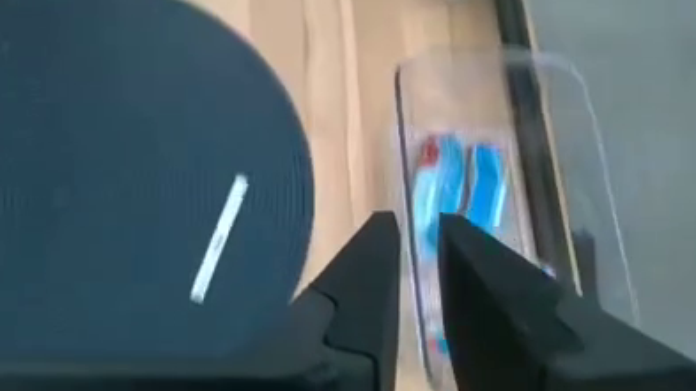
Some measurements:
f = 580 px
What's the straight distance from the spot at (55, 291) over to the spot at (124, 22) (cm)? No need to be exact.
23 cm
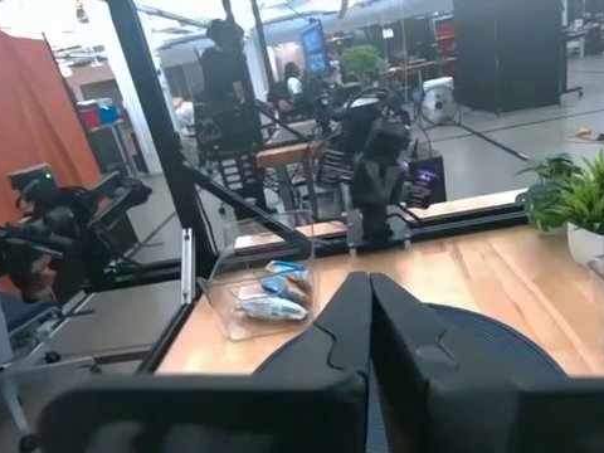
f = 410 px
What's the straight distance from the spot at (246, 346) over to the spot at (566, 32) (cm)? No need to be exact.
558 cm
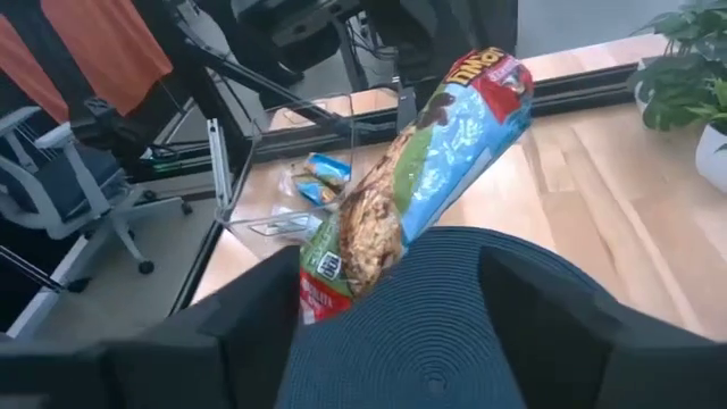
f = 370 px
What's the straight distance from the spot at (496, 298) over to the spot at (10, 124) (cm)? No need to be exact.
221 cm
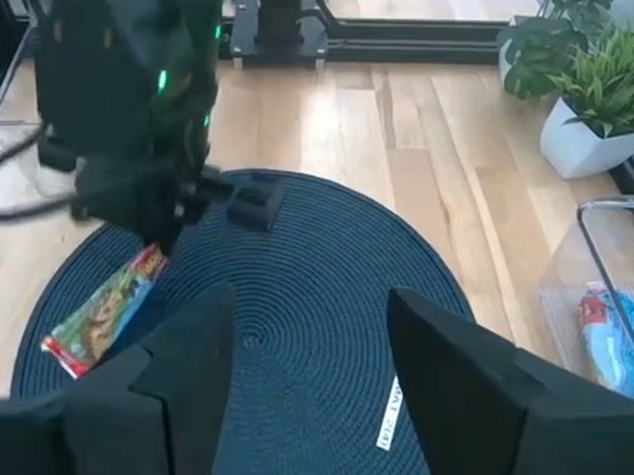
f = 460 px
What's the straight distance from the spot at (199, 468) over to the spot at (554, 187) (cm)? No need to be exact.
53 cm
